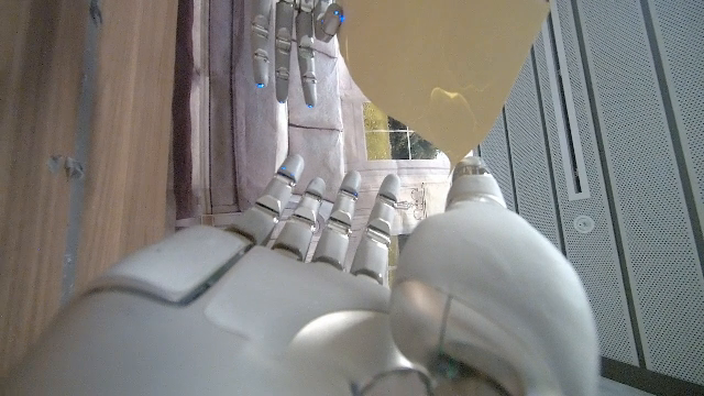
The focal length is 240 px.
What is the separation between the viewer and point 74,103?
0.759 ft

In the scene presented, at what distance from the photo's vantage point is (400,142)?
0.679 meters

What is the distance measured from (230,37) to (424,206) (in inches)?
23.88

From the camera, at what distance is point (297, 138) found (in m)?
0.603

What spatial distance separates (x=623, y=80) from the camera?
101.9 centimetres

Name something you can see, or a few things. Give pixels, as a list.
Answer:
- envelope (441, 55)

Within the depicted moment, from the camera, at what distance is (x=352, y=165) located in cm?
64.8

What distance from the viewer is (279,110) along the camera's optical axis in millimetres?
574

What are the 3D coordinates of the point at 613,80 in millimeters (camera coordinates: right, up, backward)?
(1097, 497, -1045)

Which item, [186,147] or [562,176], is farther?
[562,176]

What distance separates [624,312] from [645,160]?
22.47 inches

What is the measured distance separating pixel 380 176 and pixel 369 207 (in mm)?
83

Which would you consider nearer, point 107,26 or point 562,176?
point 107,26

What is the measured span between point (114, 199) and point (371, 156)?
1.653 feet

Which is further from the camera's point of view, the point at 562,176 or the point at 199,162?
the point at 562,176

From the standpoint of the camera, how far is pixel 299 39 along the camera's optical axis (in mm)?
272

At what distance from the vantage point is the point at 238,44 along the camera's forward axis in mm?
549

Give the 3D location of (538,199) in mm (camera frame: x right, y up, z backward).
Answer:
(943, 34, -1267)
